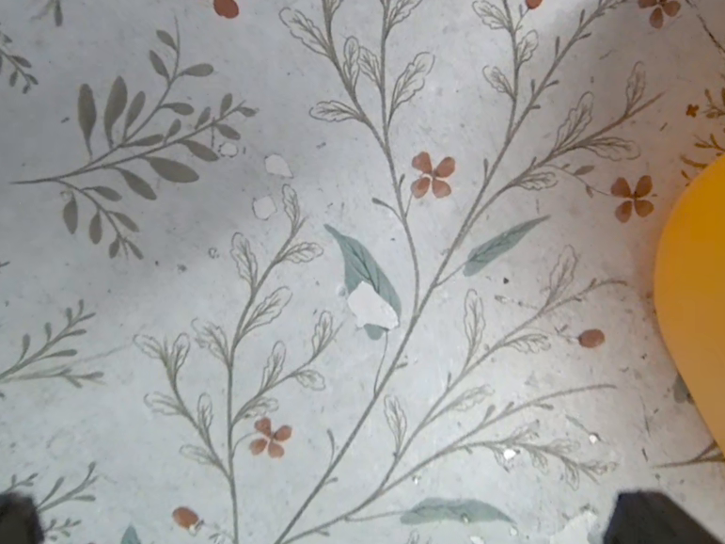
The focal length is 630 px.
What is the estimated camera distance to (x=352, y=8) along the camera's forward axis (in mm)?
171

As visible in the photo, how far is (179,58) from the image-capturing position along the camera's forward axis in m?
0.169

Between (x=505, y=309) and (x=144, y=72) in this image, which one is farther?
(x=505, y=309)

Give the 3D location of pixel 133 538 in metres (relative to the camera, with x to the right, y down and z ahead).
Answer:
(-0.067, 0.071, 0.197)

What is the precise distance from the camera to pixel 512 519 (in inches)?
8.21

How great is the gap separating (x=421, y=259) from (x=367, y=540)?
81mm

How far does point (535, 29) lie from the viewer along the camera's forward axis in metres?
0.177

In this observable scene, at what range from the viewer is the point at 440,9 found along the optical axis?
174 mm

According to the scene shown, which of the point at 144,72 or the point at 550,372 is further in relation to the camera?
the point at 550,372

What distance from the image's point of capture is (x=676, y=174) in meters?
0.191

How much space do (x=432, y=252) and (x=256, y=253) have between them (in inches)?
2.02

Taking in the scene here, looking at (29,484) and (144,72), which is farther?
(29,484)

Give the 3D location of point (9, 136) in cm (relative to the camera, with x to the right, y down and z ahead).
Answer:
(-9.7, -3.5, 16.9)

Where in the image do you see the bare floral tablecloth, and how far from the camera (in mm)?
(165, 98), 171 mm

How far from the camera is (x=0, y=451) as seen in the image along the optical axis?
0.613 ft

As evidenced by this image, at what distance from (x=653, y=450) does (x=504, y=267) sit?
73 mm

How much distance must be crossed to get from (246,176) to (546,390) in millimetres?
108

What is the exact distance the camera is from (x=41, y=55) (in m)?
0.165
